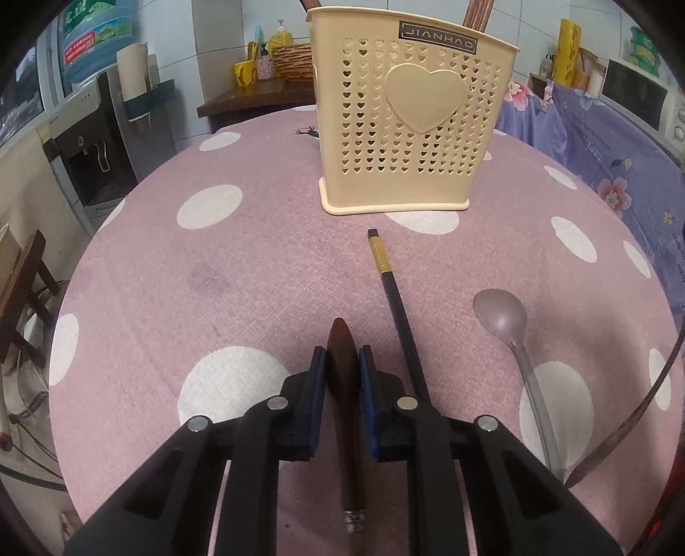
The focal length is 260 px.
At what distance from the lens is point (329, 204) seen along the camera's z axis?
0.202 m

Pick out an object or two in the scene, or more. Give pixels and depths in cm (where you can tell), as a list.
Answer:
- clear spoon [505, 321]
- brown wooden handle [348, 411]: 10.7 cm
- black chopstick [396, 308]: 14.6 cm
- table [214, 278]: 16.3 cm
- holder [411, 124]: 14.5 cm

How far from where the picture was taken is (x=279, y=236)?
0.187m

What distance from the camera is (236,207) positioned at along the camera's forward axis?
0.213 m

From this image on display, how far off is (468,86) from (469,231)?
116 millimetres

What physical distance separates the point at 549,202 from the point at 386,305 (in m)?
0.276

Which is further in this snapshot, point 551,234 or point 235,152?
point 235,152

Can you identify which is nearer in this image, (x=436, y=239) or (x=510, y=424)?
(x=510, y=424)

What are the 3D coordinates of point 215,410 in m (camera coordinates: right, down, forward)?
(-0.065, 0.063, 0.112)

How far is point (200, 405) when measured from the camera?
112mm

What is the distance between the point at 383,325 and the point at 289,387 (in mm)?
69

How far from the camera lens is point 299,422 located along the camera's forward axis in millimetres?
73

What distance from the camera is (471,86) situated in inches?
4.73

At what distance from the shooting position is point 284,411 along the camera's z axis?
0.243 ft

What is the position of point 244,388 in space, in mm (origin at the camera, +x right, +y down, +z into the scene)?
(-50, 52, 120)

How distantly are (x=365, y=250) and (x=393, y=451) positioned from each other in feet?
0.439

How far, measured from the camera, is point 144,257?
7.02 inches

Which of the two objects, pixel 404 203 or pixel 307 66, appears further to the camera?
pixel 307 66
